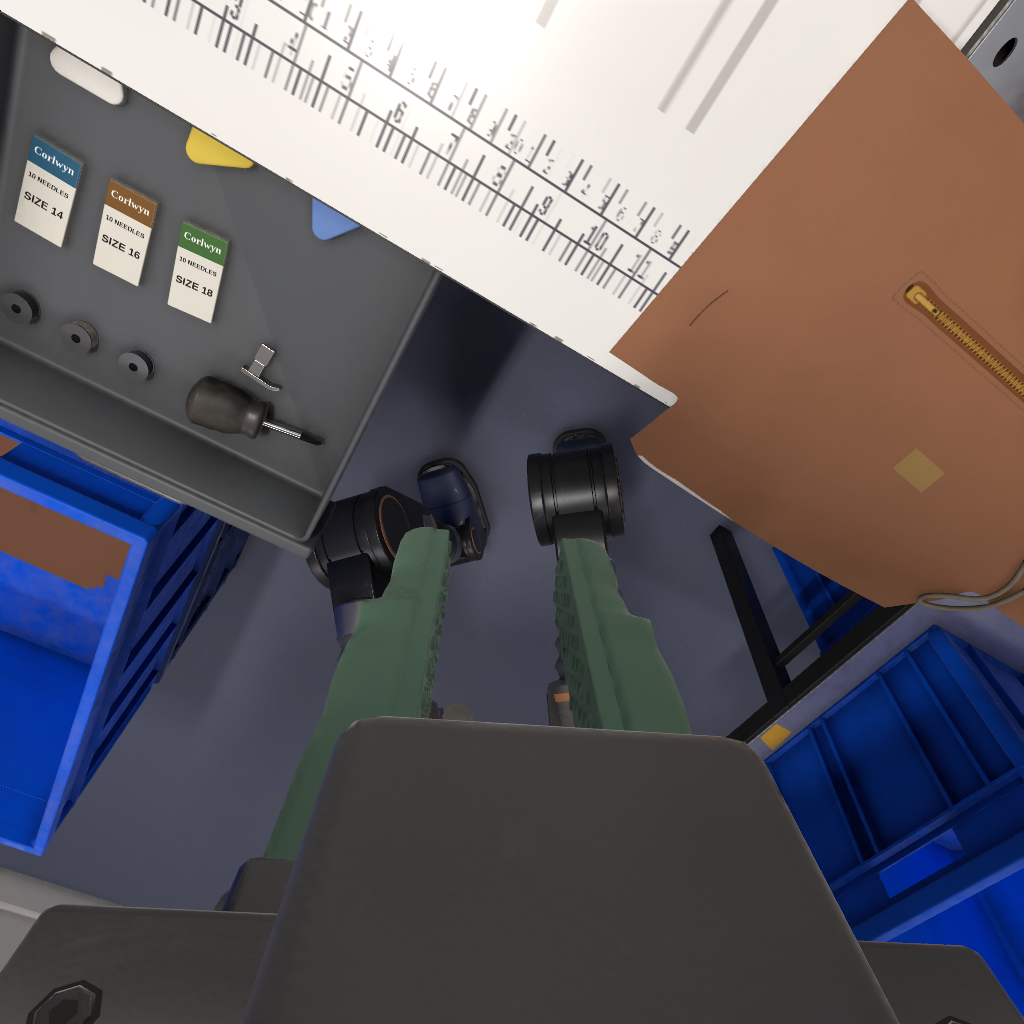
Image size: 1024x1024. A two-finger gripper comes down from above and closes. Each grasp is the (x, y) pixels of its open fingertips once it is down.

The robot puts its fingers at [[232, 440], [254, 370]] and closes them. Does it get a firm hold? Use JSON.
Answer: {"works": true}

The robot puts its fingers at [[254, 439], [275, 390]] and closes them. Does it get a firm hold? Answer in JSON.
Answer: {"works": true}

